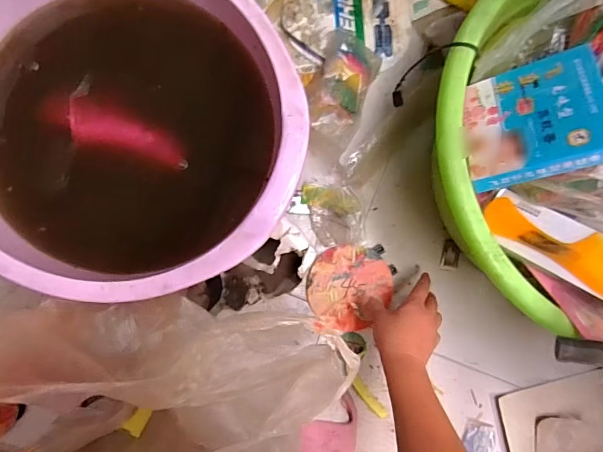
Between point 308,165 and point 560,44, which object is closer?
point 560,44

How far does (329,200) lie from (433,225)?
0.171 m

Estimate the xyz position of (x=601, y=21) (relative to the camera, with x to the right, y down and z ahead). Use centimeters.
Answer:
(30.8, -20.9, 41.7)

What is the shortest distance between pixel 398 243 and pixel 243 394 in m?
0.327

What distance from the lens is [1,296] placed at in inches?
22.35

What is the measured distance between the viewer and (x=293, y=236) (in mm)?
530

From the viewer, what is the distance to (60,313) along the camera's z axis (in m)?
0.425

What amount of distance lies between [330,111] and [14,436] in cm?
58.4

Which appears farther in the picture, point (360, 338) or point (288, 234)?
point (360, 338)

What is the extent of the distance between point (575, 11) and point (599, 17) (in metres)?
0.028

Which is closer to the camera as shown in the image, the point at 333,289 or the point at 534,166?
the point at 534,166

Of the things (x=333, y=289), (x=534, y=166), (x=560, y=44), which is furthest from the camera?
(x=333, y=289)

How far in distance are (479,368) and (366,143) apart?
1.267 ft

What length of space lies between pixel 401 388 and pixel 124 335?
294mm

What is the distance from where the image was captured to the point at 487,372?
24.00 inches

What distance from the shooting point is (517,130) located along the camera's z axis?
1.405 feet

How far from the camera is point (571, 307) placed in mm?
423

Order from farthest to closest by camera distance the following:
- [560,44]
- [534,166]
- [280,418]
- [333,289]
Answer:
[333,289]
[560,44]
[534,166]
[280,418]

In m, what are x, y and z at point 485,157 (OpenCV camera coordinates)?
(0.197, -0.073, 0.432)

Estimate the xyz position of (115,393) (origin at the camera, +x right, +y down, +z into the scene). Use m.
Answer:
(-0.146, 0.133, 0.322)

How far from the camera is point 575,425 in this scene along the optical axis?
600 mm

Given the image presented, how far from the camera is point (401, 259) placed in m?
0.620

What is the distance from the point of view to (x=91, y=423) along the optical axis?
0.497 meters
